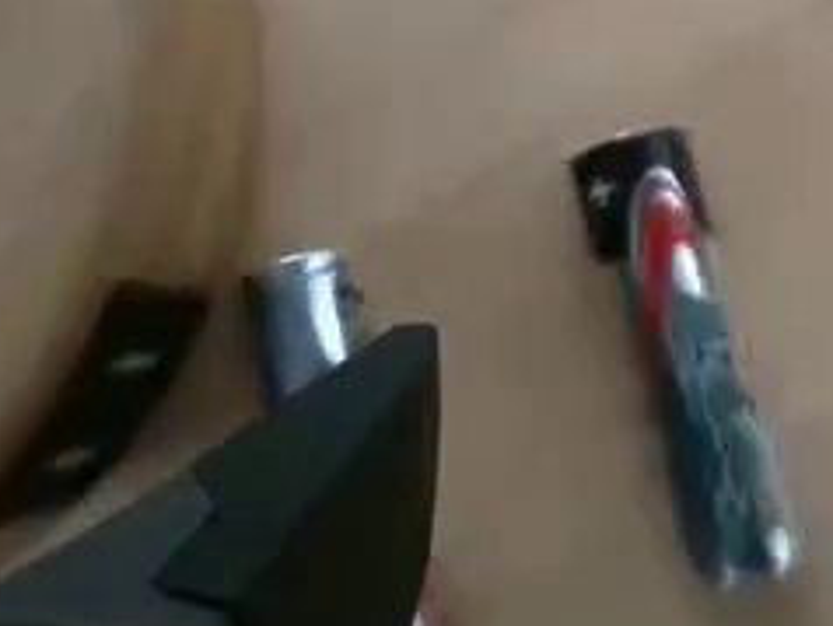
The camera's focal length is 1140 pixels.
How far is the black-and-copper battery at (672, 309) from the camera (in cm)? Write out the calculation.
Physical size ≈ 5.5 cm
Edges: (624, 139), (751, 583)
Apparent size = √((751 − 624)² + (583 − 139)²) = 462 px
Depth = focal length × physical size ÷ apparent size = 1140 × 5.5 ÷ 462 = 13.6 cm
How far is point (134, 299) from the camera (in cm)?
12.3
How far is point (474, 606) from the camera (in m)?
0.139
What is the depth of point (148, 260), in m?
0.125
